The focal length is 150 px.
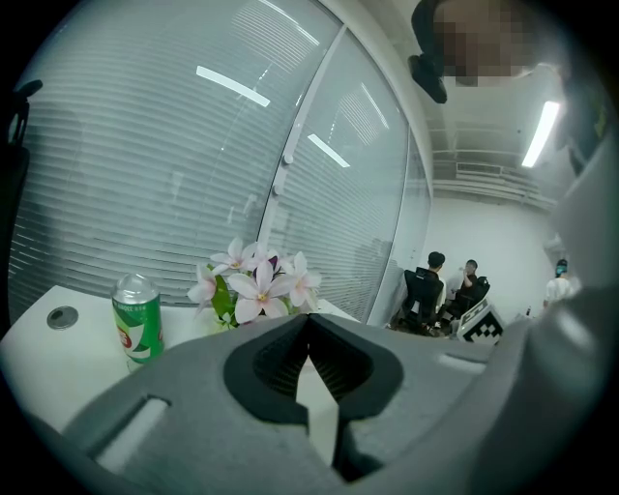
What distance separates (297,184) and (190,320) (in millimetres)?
455

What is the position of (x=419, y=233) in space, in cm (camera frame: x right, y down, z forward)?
(173.2, -19.1, 201.0)

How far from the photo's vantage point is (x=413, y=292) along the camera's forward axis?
1617 mm

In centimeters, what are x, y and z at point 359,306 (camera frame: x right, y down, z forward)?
(35.2, 44.5, 97.8)

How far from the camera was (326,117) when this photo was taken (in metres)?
0.449

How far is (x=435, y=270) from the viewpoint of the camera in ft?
4.744

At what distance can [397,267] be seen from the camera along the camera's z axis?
1.462 meters

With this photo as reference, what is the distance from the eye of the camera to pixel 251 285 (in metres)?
0.139

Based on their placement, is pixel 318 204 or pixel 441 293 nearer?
pixel 318 204

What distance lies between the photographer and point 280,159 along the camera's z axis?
38.6 centimetres

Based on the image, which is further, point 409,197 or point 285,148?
point 409,197

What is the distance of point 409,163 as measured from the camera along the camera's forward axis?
1159mm

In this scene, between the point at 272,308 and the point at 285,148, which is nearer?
the point at 272,308

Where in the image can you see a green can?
[136, 320]

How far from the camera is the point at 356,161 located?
2.018 feet

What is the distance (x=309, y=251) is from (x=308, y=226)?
95 mm

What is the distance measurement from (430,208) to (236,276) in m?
3.883

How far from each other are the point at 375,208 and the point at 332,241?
41.6 centimetres
